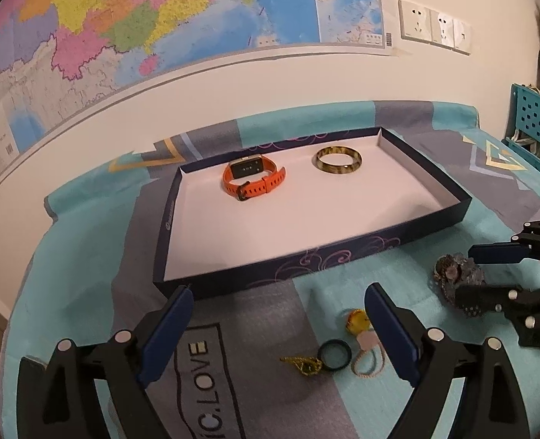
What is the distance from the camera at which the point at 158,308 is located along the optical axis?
0.170 meters

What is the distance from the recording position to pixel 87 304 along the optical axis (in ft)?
0.575

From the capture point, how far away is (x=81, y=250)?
0.784 ft

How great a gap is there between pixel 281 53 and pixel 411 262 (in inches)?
13.62

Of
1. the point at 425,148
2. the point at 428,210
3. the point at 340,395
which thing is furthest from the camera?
the point at 425,148

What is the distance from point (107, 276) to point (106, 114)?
27.6cm

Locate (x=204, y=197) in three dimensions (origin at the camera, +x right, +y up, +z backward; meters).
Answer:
(-0.079, 0.027, -0.276)

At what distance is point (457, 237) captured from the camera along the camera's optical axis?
17.6 centimetres

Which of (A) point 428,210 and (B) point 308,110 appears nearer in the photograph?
(A) point 428,210

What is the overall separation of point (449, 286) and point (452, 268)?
1.4cm

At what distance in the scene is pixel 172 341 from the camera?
8.2cm

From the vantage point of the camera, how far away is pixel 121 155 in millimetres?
347

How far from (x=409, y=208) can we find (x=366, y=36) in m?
0.329

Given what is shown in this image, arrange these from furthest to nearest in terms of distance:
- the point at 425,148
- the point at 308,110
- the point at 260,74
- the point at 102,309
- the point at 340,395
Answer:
the point at 308,110 > the point at 260,74 > the point at 425,148 > the point at 102,309 > the point at 340,395

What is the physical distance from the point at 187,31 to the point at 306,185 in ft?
0.969

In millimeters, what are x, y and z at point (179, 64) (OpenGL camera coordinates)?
(-141, 238, -285)

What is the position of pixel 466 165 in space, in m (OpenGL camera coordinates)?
(0.298, 0.084, -0.258)

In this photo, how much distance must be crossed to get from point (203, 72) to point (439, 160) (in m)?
0.377

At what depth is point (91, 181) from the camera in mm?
334

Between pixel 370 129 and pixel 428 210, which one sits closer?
pixel 428 210

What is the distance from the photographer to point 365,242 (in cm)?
16.6

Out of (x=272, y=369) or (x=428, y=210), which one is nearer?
(x=272, y=369)

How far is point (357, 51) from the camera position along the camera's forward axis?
31.7cm
